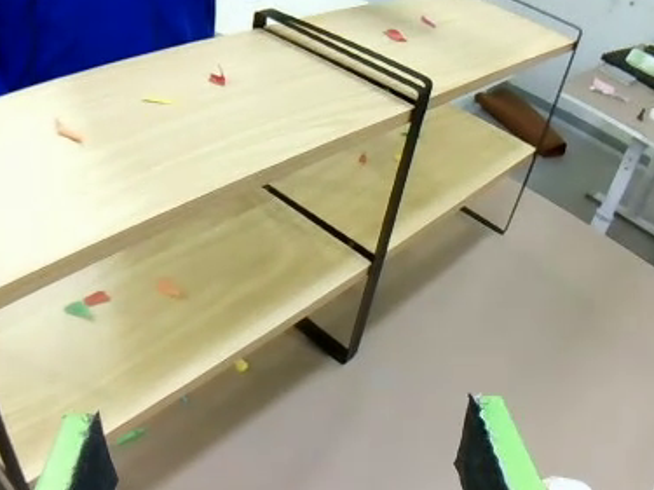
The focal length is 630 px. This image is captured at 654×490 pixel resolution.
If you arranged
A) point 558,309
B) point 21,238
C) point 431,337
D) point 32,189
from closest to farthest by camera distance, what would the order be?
point 21,238 < point 32,189 < point 431,337 < point 558,309

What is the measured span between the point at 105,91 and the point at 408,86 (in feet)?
0.836

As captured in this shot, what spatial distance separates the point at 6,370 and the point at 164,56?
0.991 feet

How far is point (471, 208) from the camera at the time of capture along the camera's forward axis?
3.447 ft

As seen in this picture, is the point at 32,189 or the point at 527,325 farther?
the point at 527,325

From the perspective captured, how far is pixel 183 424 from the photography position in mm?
637

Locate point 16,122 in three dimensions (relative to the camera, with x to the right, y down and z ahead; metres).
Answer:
(-0.222, -0.090, 0.412)

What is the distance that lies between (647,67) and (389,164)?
1878 millimetres

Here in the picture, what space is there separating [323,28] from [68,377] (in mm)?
389

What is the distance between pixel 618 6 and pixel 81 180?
11.279 feet

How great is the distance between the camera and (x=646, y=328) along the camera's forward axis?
0.891 meters

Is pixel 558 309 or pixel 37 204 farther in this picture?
pixel 558 309

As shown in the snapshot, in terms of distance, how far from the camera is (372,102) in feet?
1.697

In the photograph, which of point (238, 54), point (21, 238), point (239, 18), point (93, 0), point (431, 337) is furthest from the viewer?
point (239, 18)

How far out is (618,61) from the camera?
2147mm

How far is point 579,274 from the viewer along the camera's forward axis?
0.962m

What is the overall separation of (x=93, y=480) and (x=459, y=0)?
0.836 m

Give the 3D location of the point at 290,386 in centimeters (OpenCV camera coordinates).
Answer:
(-4.1, 16.0, 70.5)

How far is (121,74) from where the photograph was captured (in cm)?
49.2

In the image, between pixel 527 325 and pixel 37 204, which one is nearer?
pixel 37 204

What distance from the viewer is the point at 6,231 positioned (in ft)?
1.074

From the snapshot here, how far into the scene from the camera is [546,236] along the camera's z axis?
1.031 metres

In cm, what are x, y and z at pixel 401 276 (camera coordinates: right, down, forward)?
(10.6, 4.4, 88.5)
